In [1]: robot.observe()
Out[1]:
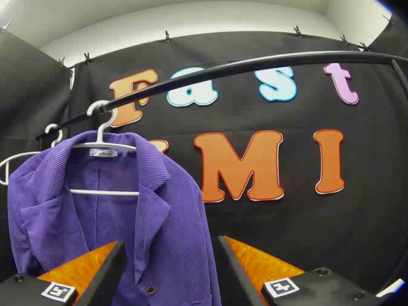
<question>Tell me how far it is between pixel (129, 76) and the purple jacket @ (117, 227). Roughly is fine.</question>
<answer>Roughly 95 centimeters.</answer>
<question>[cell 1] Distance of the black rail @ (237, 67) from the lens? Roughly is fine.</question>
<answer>Estimated at 24 centimeters.</answer>
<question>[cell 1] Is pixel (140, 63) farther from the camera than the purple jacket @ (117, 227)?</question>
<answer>Yes</answer>
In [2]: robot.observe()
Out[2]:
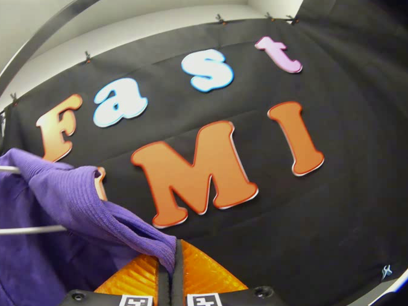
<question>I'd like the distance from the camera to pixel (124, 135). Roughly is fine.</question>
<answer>Its depth is about 69 centimeters.</answer>
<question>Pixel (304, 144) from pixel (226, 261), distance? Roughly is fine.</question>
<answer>Around 53 centimeters, point to point.</answer>
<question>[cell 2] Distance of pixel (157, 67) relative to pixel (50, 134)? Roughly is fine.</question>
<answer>Somewhere around 63 centimeters.</answer>
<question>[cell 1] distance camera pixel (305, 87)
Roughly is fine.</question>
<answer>Roughly 80 centimeters from the viewpoint.</answer>
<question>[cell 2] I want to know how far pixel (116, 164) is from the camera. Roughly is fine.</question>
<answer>65 centimeters, roughly.</answer>
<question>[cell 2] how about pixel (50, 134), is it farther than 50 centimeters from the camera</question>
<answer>Yes</answer>
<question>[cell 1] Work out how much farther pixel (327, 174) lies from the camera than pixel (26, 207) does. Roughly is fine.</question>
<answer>50 centimeters, approximately.</answer>
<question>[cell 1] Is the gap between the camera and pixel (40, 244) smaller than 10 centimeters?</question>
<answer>No</answer>
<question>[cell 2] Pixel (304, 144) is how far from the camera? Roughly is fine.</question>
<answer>Roughly 65 centimeters from the viewpoint.</answer>
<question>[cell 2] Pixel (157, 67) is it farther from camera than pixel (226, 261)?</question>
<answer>Yes</answer>
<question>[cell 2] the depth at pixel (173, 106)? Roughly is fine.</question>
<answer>I'd estimate 71 centimeters.</answer>
